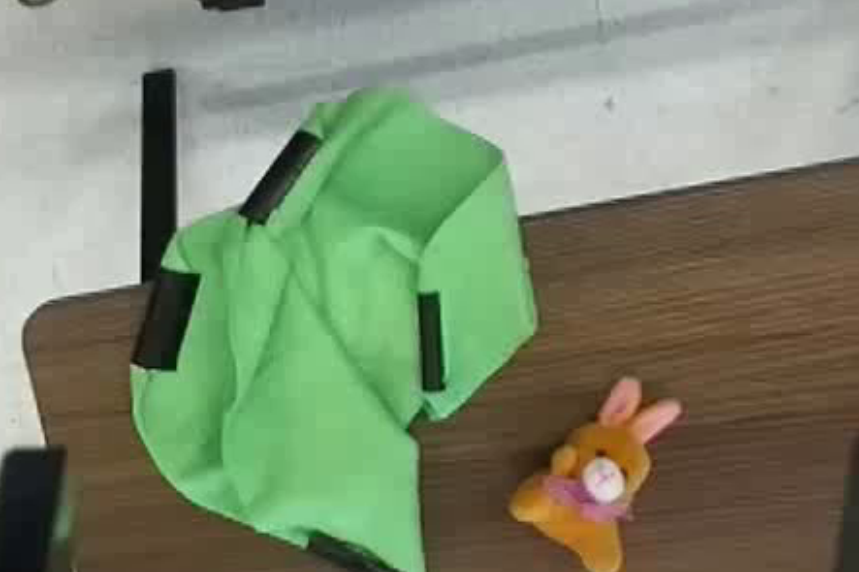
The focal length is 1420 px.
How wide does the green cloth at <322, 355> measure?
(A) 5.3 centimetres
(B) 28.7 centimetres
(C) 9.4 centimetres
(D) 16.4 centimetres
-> D
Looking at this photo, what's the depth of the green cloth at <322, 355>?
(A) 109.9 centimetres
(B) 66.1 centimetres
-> B
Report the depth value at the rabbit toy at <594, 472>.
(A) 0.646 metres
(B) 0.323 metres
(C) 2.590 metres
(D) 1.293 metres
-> A
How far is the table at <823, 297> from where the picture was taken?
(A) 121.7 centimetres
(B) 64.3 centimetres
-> B
